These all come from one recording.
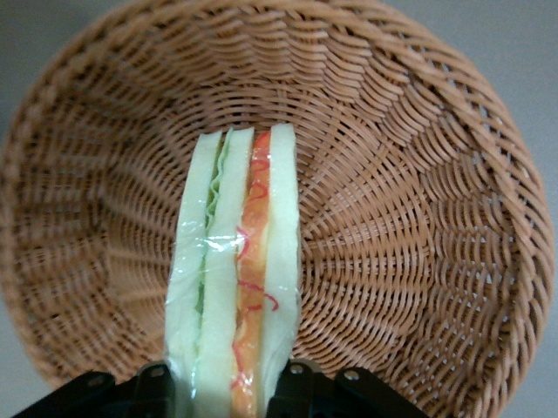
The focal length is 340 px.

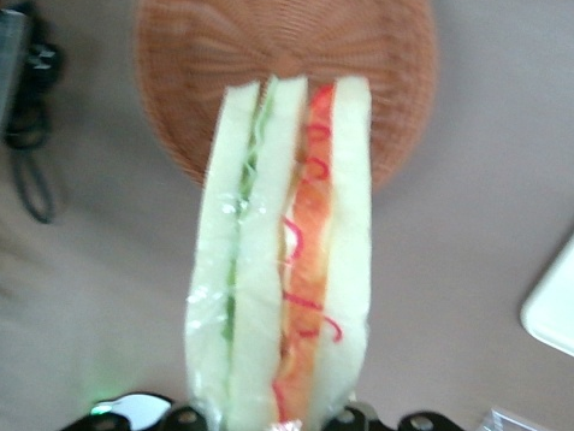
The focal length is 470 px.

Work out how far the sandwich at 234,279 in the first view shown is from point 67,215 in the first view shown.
Around 14.0 cm.

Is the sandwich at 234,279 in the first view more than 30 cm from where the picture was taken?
Nope.

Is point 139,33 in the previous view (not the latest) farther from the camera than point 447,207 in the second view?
Nope.

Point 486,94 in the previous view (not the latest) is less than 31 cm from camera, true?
Yep.

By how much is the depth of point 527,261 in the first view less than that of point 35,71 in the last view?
38.6 cm.

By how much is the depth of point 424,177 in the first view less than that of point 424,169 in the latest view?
29.3 cm.

